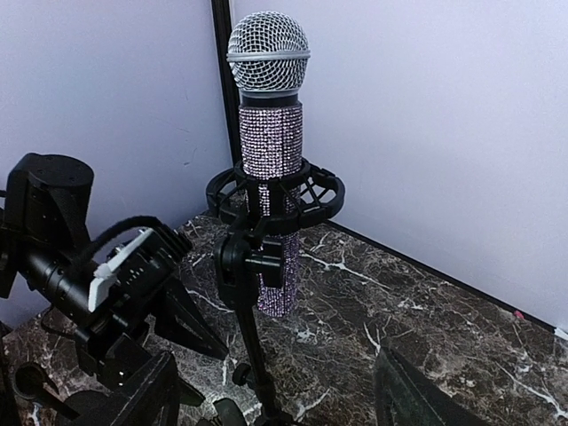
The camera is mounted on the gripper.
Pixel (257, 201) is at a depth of 20.2 cm.
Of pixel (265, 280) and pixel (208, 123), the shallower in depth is pixel (265, 280).
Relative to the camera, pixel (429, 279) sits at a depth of 49.6 cm.
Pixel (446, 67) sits 36.1 cm from the camera.
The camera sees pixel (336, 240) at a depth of 60.8 cm.
